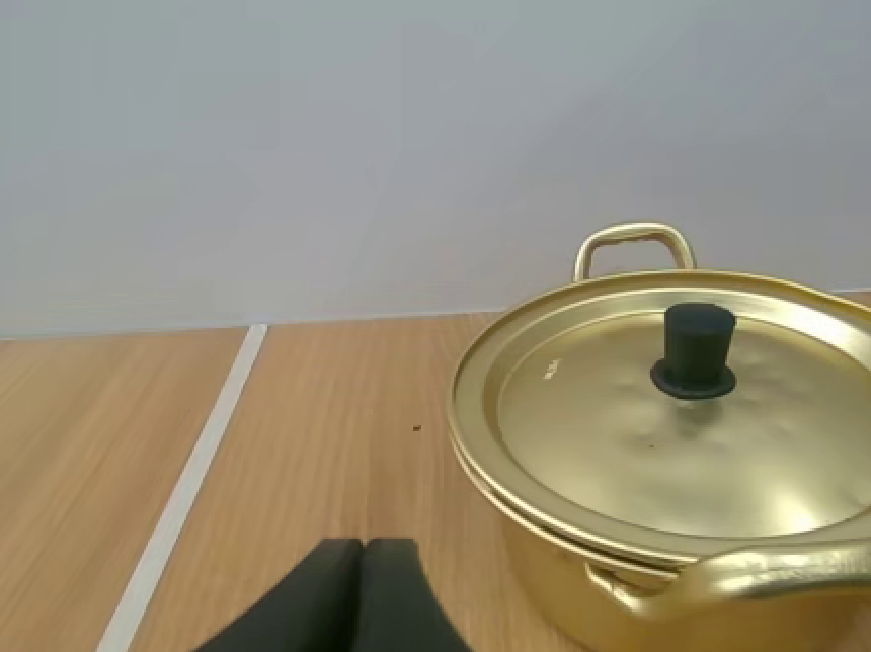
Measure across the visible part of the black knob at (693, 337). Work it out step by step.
Physical size ≈ 3.2 cm
Edges: (692, 398), (695, 303)
Size in the image = √((695 - 692)² + (398 - 303)²) = 95 px
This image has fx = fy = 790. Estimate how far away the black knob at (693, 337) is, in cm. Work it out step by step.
Depth = focal length × physical size / size in the image = 790 × 3.2 / 95 = 26.6 cm
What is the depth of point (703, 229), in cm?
45.0
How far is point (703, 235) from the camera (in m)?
0.451
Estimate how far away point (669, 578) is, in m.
0.206
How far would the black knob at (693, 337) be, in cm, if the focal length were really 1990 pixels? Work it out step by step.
Depth = focal length × physical size / size in the image = 1990 × 3.2 / 95 = 67.0 cm
